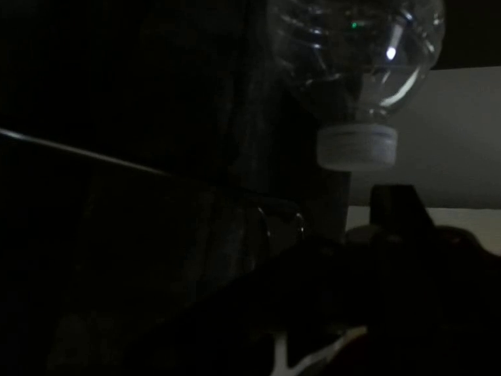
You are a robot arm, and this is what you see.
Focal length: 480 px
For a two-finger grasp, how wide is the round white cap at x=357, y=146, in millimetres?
roughly 15 millimetres

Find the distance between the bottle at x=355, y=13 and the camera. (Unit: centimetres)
roughly 15.4 centimetres

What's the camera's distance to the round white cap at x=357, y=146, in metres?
roughly 0.154 metres

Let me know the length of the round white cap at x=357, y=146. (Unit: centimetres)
roughly 2.6 centimetres

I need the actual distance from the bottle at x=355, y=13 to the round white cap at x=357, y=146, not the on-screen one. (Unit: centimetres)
roughly 4.3 centimetres

